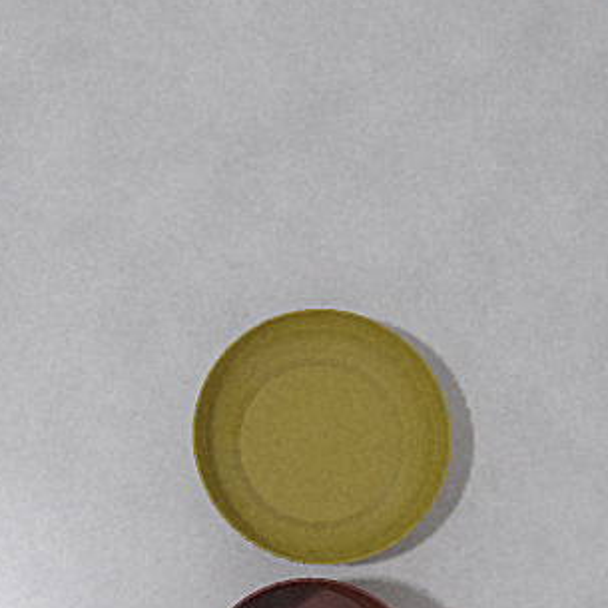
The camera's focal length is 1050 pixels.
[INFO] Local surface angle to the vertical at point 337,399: 90 deg
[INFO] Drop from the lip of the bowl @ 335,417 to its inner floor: 39 mm
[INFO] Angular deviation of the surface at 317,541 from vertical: 53 deg
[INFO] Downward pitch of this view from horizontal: 73 deg
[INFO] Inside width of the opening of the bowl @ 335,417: 160 mm
